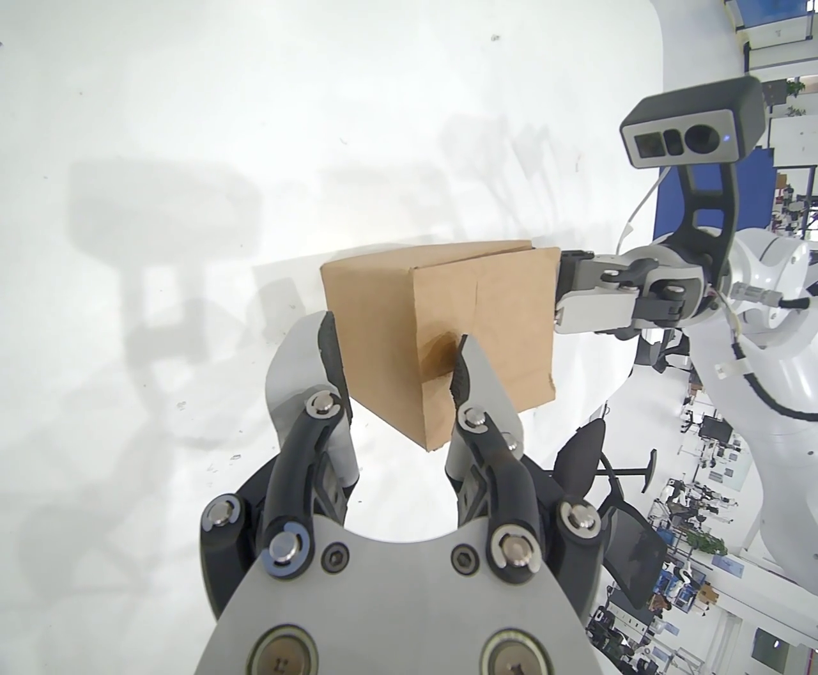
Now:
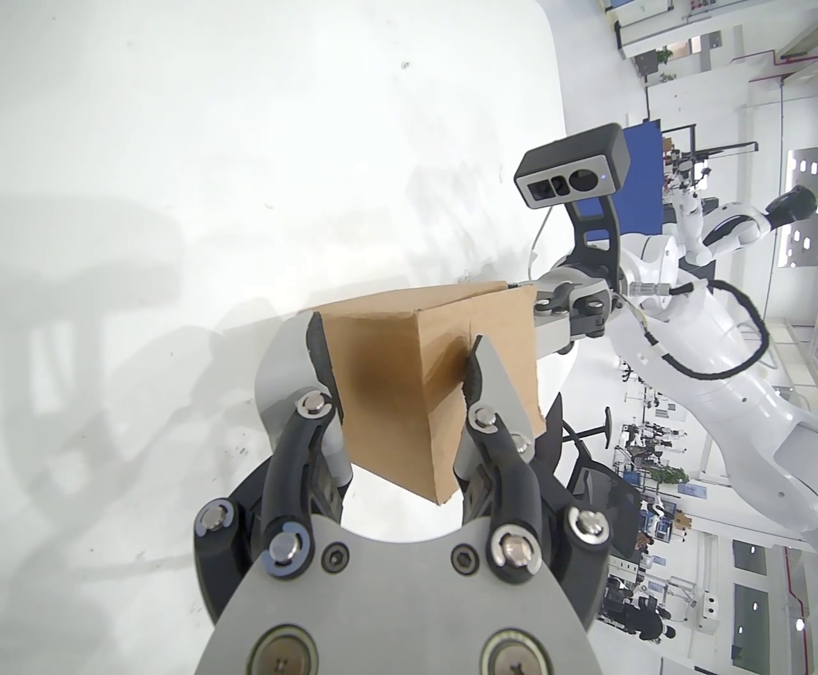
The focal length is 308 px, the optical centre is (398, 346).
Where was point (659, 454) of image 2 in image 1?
[702, 519]
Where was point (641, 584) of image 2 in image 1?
[646, 647]
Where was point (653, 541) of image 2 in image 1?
[671, 606]
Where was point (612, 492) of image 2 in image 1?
[640, 545]
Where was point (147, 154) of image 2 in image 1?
[255, 75]
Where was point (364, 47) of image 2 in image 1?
[459, 14]
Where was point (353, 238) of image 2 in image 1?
[415, 188]
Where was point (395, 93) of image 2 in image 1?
[482, 61]
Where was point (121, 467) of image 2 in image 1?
[185, 324]
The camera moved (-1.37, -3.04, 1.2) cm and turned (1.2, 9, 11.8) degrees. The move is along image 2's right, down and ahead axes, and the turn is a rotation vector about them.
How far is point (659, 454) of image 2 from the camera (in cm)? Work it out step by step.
Match in image 1: (702, 519)
Lens distortion: too large to triangulate
Estimated depth ≈ 601.4 cm
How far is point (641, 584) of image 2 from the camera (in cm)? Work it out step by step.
Match in image 1: (646, 647)
Lens distortion: too large to triangulate
Estimated depth ≈ 471.2 cm
